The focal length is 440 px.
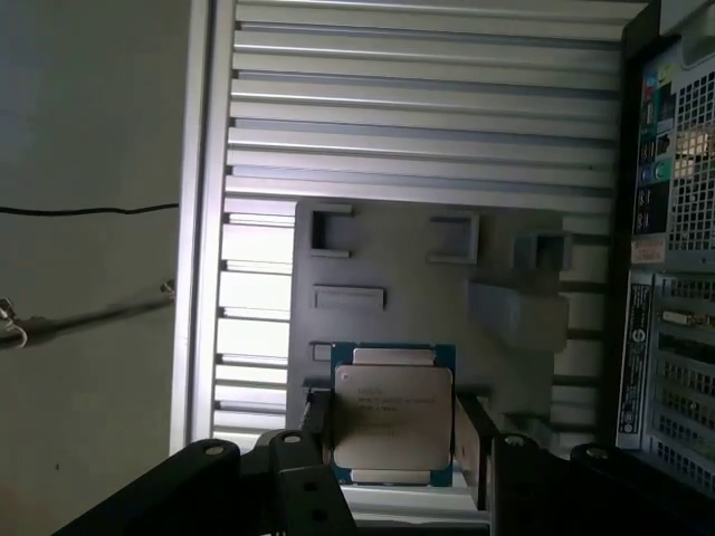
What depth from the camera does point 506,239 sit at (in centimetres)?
35.9

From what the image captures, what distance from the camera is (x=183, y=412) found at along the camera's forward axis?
0.37 metres

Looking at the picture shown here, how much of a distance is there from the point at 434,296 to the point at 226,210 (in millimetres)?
186

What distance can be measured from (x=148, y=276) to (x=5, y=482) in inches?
28.69

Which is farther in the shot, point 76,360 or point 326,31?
point 76,360

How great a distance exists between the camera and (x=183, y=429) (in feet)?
1.22

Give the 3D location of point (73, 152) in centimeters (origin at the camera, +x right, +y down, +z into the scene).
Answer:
(-77.8, -33.0, 119.1)

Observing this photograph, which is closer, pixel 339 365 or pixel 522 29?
pixel 339 365

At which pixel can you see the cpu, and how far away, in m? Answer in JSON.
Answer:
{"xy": [392, 417], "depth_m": 0.159}

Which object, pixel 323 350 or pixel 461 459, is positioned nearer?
pixel 461 459

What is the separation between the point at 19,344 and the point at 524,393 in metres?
0.50

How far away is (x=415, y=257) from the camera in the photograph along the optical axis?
360mm

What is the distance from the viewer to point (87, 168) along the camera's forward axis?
3.907 ft

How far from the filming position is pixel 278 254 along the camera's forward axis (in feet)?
1.21

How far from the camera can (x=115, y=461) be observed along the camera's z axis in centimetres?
123.3

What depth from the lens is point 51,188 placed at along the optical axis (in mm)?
1193

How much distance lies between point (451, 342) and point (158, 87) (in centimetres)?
117.2

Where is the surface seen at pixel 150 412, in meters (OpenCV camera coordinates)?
(-0.580, 0.387, 1.219)
